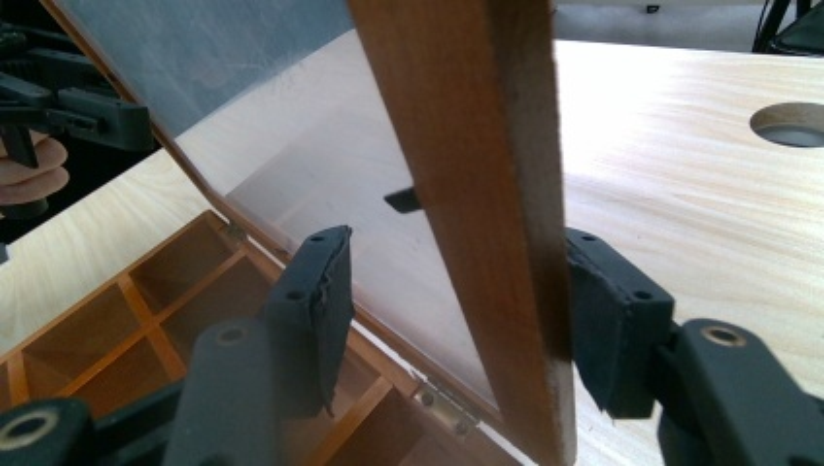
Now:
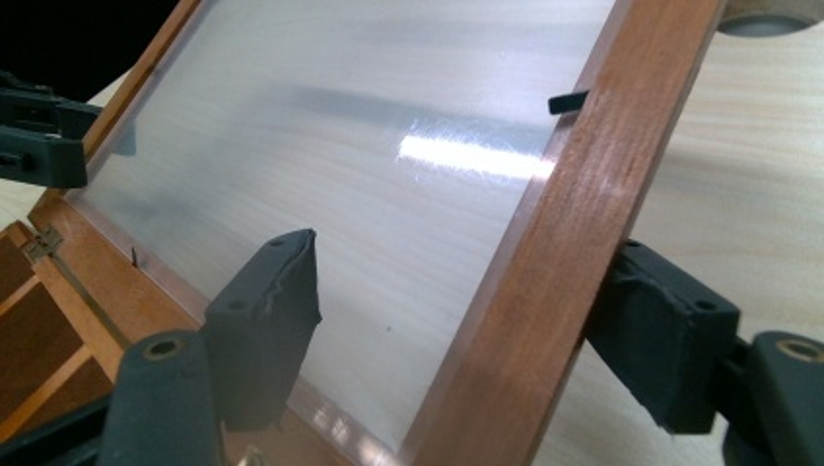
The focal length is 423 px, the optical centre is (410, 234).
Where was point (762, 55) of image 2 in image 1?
[794, 161]
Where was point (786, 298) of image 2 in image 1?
[792, 337]
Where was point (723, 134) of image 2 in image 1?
[757, 217]
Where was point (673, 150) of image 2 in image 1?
[717, 223]
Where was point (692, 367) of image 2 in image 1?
on the gripper
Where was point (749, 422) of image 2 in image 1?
on the gripper
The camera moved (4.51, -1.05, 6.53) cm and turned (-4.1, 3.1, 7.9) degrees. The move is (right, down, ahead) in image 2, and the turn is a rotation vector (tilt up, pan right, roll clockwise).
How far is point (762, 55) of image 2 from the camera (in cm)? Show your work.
In image 1: (794, 161)
Lens distortion: small
With the camera's turn undone = (794, 161) rotated by (4.1, -3.1, -7.9) degrees = (746, 84)
Parallax in y = 84 - 55 = 29 px
Pixels from centre = 84 - 234 = -150 px
Depth = (focal length * move down - pixels from centre * move ahead) / parallax = (423 * (-1.05) - (-150) * 6.53) / 29 = (-444.15 - (-979.5)) / 29 = 535.35 / 29 = 18.5 cm
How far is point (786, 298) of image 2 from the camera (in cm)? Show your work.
In image 1: (792, 337)
Lens distortion: small
With the camera's turn undone = (792, 337) rotated by (4.1, -3.1, -7.9) degrees = (757, 253)
Parallax in y = 253 - 298 = -45 px
Pixels from centre = 253 - 234 = 19 px
Depth = (focal length * move down - pixels from centre * move ahead) / parallax = (423 * (-1.05) - 19 * 6.53) / (-45) = (-444.15 - 124.07) / (-45) = -568.22 / (-45) = 12.6 cm
